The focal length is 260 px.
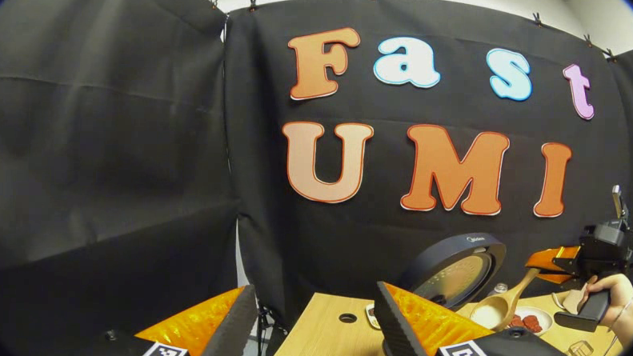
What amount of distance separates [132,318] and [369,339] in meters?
0.651

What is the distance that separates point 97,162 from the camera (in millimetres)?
415

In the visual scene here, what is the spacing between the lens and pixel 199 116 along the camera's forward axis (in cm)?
79.9

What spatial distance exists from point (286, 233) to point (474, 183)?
751 millimetres

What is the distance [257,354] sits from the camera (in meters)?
1.165

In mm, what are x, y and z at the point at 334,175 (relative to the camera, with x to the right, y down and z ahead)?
(61, -9, 880)

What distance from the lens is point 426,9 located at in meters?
0.727

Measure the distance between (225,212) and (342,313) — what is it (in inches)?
23.31

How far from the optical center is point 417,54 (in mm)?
760

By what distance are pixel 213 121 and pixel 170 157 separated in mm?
280

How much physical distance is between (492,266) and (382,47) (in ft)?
2.758

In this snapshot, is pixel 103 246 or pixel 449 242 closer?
pixel 449 242

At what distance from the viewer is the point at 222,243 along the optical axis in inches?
35.45

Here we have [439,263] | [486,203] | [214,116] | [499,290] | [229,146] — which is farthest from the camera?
[229,146]

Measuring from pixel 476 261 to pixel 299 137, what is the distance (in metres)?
0.718

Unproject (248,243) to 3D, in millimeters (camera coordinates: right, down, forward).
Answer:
(-287, 315, 1023)

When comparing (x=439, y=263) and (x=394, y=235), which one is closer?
(x=439, y=263)

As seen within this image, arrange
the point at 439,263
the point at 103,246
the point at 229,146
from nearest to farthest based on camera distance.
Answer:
the point at 439,263 < the point at 103,246 < the point at 229,146

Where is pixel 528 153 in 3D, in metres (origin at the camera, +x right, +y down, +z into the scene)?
(0.743, -0.100, 0.666)

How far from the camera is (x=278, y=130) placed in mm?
942

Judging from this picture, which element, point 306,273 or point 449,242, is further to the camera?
point 306,273

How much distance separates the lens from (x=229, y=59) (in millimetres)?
927

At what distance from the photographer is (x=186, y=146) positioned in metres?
0.739
